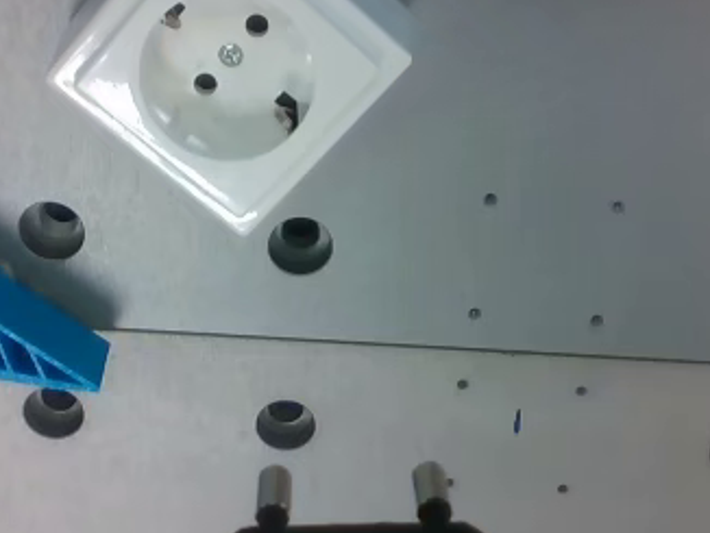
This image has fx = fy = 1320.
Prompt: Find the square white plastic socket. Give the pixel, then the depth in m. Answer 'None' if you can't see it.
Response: (231, 57), 0.320 metres

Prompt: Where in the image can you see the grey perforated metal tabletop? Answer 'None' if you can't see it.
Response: (671, 96)

